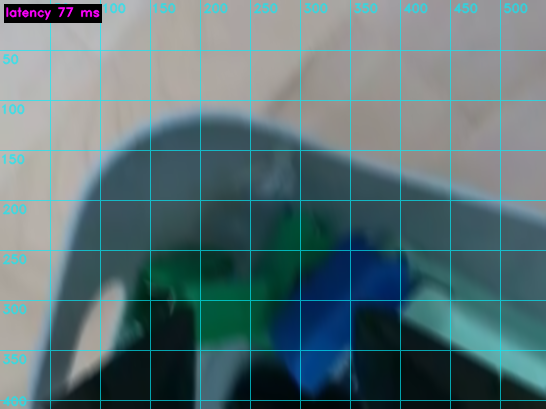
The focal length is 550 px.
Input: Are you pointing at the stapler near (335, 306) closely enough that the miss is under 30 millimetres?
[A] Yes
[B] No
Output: [A] Yes
